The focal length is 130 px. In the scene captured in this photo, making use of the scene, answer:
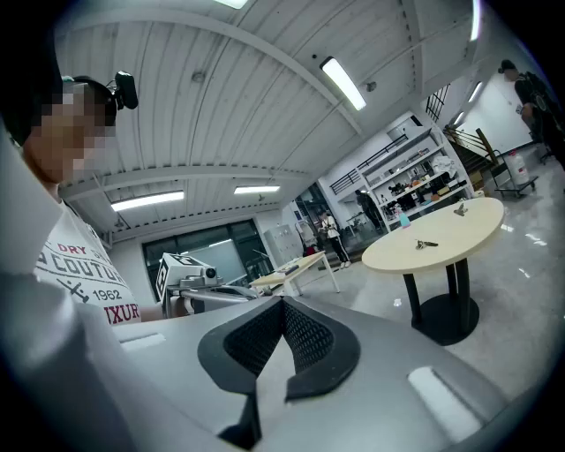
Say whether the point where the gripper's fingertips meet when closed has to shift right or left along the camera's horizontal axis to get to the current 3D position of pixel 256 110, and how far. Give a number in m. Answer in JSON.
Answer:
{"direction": "left", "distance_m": 0.241}

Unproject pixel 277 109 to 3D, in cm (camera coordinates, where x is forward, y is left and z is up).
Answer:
(99.1, 6.8, 106.4)

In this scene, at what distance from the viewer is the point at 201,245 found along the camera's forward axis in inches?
98.39

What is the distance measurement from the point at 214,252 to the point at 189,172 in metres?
1.894

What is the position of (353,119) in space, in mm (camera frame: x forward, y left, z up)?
(1381, -911, 1422)

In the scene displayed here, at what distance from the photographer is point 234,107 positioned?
81.2cm

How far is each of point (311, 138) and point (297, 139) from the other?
0.690 feet

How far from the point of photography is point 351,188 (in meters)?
3.530

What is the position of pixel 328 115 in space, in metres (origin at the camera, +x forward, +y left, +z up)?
(1.229, -0.501, 1.275)

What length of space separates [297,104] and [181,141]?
3.604ft

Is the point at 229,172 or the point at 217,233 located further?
the point at 217,233

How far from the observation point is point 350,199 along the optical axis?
371.7 cm

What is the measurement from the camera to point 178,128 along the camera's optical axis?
74.6 cm

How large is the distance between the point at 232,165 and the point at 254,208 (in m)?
1.426

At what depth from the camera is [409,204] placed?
222.6cm

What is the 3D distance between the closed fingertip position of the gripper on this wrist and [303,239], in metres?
3.454

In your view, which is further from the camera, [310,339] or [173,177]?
[173,177]

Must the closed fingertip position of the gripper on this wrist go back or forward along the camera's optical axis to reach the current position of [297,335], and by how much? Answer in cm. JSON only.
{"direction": "back", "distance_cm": 2.8}

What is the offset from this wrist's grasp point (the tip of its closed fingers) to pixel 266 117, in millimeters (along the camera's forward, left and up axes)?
(927, 169, 1061)

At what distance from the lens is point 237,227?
2966mm

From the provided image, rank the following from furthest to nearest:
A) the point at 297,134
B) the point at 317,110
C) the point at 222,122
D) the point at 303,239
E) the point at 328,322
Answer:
the point at 303,239 > the point at 297,134 > the point at 317,110 > the point at 222,122 > the point at 328,322

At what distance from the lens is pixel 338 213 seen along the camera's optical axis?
3711mm

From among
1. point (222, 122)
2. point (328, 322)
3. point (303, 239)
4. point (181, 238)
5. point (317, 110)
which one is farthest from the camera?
point (303, 239)

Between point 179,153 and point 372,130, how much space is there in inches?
108.58

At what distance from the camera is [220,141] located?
1.072 meters

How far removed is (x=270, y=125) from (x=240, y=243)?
2.391m

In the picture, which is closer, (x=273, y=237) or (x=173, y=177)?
(x=173, y=177)
